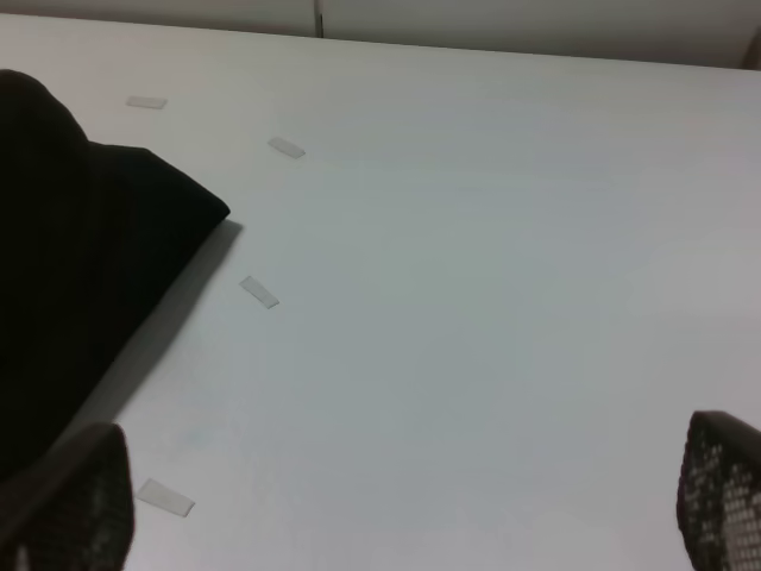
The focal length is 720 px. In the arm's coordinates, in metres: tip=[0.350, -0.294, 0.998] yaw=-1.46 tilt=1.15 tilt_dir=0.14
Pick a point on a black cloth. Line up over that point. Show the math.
Black cloth: at (104, 223)
Where the gripper would land: below the image
Error right in the image ≈ -0.160 m
Error up in the image ≈ 0.252 m
Image right, in the arm's axes = (cos(yaw), sin(yaw)) = (cos(-1.46), sin(-1.46)) = (0.111, -0.994)
Image up, in the arm's axes = (-sin(yaw), cos(yaw)) = (0.994, 0.111)
Move = error right × image right + error up × image up = -0.160 × (0.111, -0.994) + 0.252 × (0.994, 0.111) = (0.233, 0.187) m
Target = tip + move = (0.350, -0.294) + (0.233, 0.187) = (0.583, -0.107) m
Length of the move = √(0.233² + 0.187²) = 0.299 m
Lined up before moving (within 0.02 m)? 0.299 ≥ 0.02, so no
